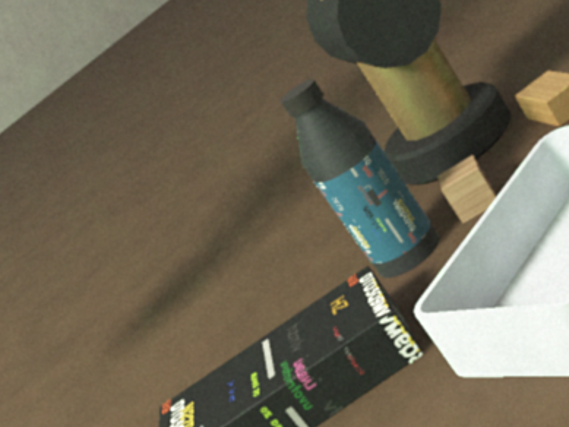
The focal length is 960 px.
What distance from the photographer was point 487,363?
1.776 ft

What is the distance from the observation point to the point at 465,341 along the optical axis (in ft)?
1.773

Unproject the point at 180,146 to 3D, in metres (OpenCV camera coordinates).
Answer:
(-0.175, -0.113, 1.688)

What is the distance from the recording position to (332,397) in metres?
0.618

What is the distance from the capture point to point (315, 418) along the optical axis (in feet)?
2.038

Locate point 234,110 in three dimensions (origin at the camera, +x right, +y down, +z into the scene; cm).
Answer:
(-8.3, -17.6, 167.7)

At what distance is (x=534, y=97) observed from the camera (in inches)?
31.57

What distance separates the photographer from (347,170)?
0.704m

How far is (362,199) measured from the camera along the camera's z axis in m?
0.712

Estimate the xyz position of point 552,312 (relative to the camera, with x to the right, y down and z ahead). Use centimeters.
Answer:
(13.6, 5.1, 47.7)

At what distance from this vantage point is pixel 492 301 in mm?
605

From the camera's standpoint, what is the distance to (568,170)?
666mm
